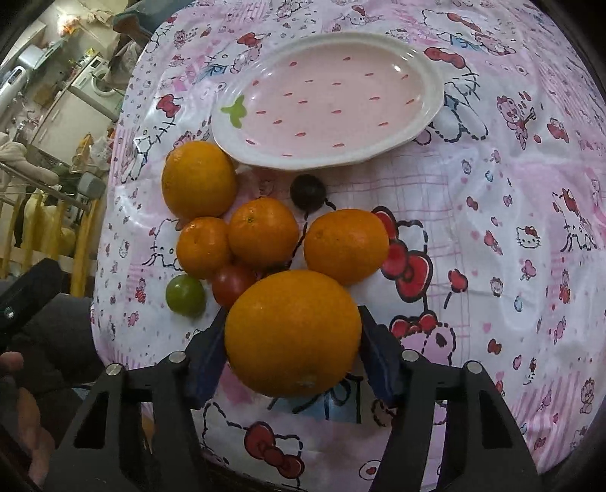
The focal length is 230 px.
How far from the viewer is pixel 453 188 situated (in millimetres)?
117

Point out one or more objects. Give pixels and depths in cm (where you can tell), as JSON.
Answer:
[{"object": "mandarin", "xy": [347, 245], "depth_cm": 10.9}, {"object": "red tomato", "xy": [232, 284], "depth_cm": 13.3}, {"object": "pink cartoon-cat cloth", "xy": [511, 211]}, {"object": "large orange", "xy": [199, 181], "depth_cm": 14.1}, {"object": "dark grape", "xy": [308, 190], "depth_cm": 14.7}]

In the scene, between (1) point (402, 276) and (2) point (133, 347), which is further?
(2) point (133, 347)

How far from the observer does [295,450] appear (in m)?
0.098

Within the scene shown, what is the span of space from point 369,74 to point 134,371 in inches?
10.66

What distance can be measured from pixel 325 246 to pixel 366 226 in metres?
0.023

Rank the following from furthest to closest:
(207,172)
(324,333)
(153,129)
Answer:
(153,129), (207,172), (324,333)

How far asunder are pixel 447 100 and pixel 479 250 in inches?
4.86

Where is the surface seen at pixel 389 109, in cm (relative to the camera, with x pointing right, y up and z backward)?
(7.6, 11.3, -14.9)

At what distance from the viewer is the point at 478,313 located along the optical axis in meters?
0.088

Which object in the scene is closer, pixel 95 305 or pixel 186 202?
pixel 186 202

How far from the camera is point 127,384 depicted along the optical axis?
0.058 meters

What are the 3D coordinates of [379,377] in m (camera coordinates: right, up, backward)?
(0.031, -0.045, -0.071)

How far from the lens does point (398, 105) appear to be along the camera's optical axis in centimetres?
14.6

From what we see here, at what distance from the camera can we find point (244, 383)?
0.088m

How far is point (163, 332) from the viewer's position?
0.156 m

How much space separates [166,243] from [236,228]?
8.7cm

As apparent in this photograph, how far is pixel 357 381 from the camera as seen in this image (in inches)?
4.07
